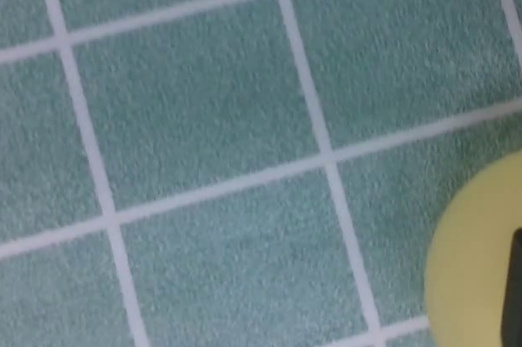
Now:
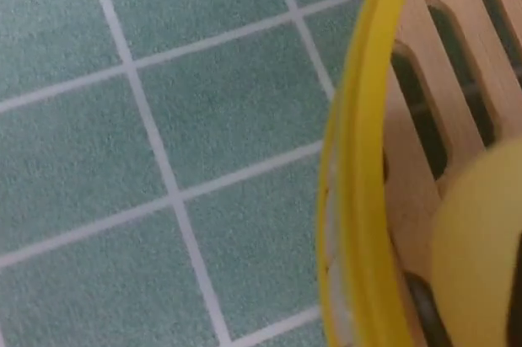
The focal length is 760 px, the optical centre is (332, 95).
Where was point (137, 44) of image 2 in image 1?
out of view
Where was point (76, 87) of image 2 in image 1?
out of view
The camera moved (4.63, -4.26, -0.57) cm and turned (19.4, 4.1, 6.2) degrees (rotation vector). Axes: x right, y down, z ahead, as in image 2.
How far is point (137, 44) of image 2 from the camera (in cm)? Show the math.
In image 1: out of view, so can't triangulate
Depth ≈ 21.3 cm
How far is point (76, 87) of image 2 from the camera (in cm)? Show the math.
In image 1: out of view, so can't triangulate
Depth ≈ 20.6 cm
